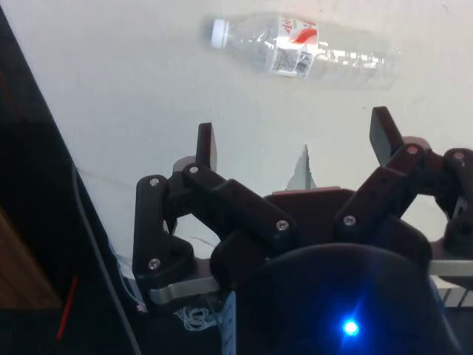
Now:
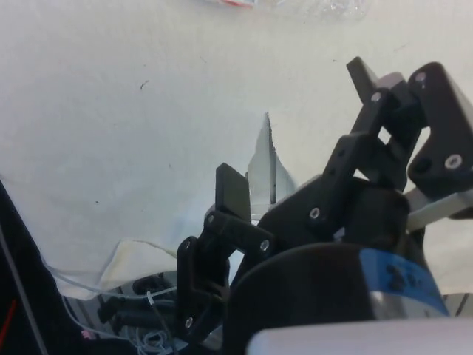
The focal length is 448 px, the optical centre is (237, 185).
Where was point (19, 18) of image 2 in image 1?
[116, 75]
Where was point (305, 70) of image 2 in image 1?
[339, 115]
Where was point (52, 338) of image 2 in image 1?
[111, 309]
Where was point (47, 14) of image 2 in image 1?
[138, 73]
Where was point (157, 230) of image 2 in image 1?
[208, 230]
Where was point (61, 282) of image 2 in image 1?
[125, 266]
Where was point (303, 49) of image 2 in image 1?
[338, 100]
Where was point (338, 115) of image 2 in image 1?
[365, 148]
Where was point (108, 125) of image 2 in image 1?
[176, 151]
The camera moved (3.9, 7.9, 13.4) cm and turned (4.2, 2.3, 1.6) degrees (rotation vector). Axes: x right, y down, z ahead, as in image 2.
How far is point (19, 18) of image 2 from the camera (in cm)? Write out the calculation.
In image 1: (116, 75)
Lens distortion: small
Without the rotation = (116, 75) rotated by (-4.2, -2.3, -1.6) degrees = (96, 112)
Disparity in y = 112 - 18 = 94 px
Pixels from centre = 112 - 185 = -73 px
Depth = (focal length × move down - pixels from centre × move ahead) / disparity = (448 × 7.9 - (-73) × 13.4) / 94 = (3539.2 - (-978.2)) / 94 = 4517.4 / 94 = 48.1 cm
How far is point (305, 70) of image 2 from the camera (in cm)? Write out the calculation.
In image 1: (339, 115)
Lens distortion: small
Without the rotation = (339, 115) rotated by (-4.2, -2.3, -1.6) degrees = (318, 146)
Disparity in y = 146 - 70 = 76 px
Pixels from centre = 146 - 185 = -39 px
Depth = (focal length × move down - pixels from centre × move ahead) / disparity = (448 × 7.9 - (-39) × 13.4) / 76 = (3539.2 - (-522.6)) / 76 = 4061.8 / 76 = 53.4 cm
